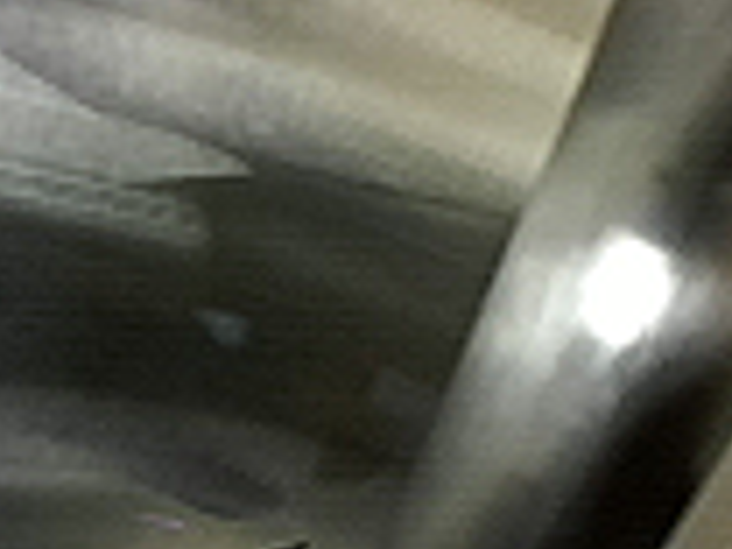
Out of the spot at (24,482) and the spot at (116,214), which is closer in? The spot at (116,214).
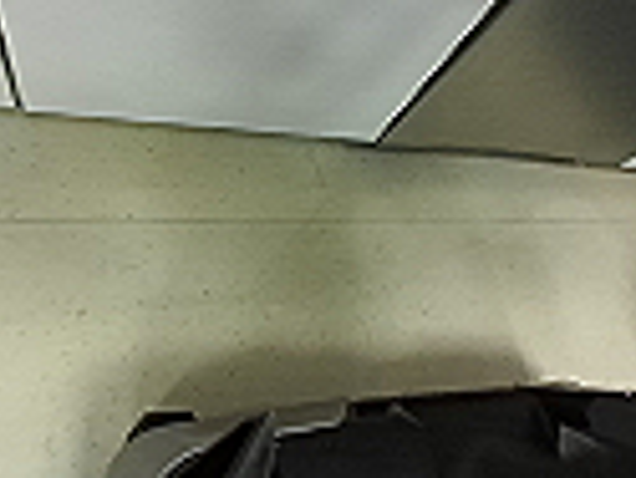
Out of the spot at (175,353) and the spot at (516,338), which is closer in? The spot at (175,353).
